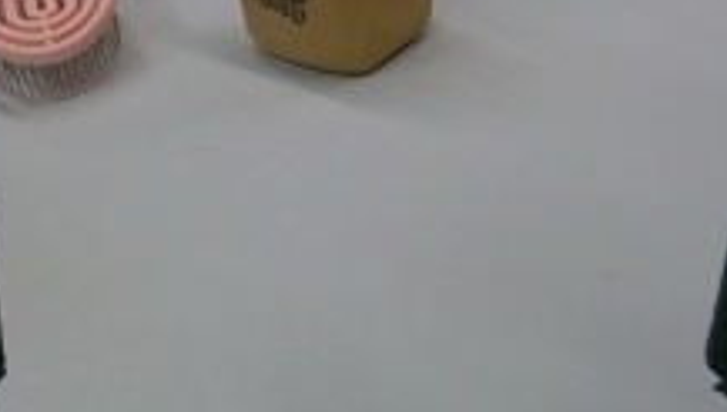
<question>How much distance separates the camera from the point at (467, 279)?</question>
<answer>8.3in.</answer>
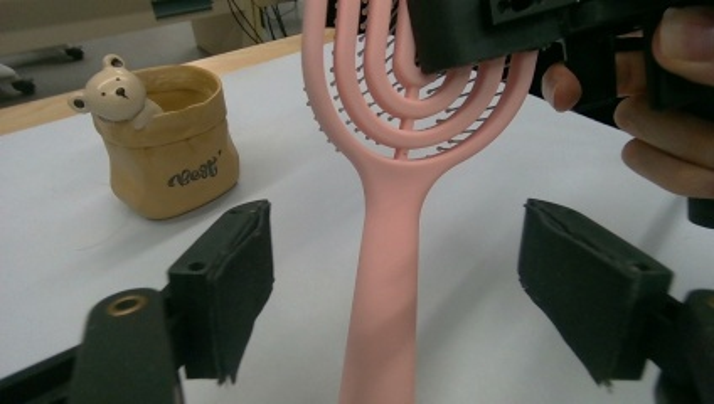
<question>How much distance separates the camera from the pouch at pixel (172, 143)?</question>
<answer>8.6in.</answer>
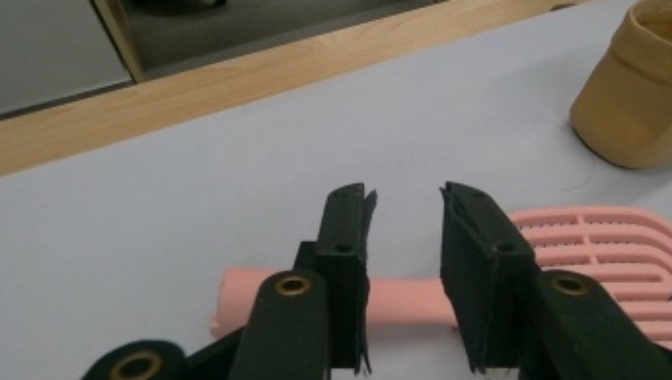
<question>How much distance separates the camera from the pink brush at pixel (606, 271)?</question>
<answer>6.7in.</answer>
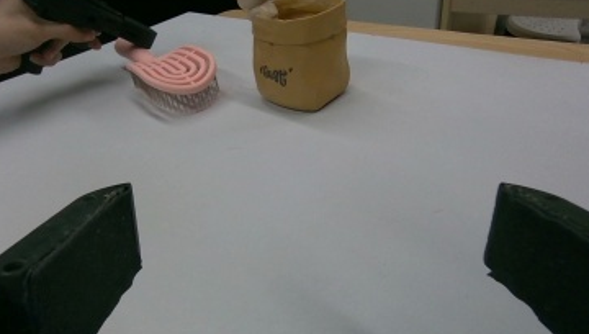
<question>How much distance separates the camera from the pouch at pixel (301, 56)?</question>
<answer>10.7in.</answer>
